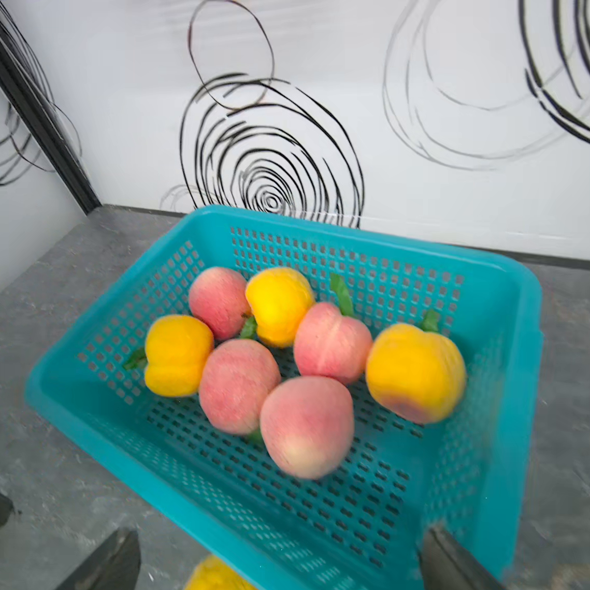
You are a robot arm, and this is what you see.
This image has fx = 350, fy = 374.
**Question:** Planning a pinch grasp on the pink-red fuzzy toy peach @ (306, 417): how wide is it? In inches, please. Answer in JSON.
**Answer:** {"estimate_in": 3}

**Question:** What is the Euclidean distance between the pink-red fuzzy toy peach @ (306, 417) and the teal basket @ (323, 540)? In inches, please. Answer in JSON.
**Answer:** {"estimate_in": 4}

**Question:** Which is closest to the camera between the pink-red fuzzy toy peach @ (306, 417) and the green leaf @ (337, 281)? Answer in JSON.
**Answer:** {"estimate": "pink-red fuzzy toy peach"}

**Question:** Which is farther from the spot the photo was taken from, the pink peach @ (219, 305) or the teal basket @ (323, 540)? Answer in JSON.
**Answer:** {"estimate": "pink peach"}

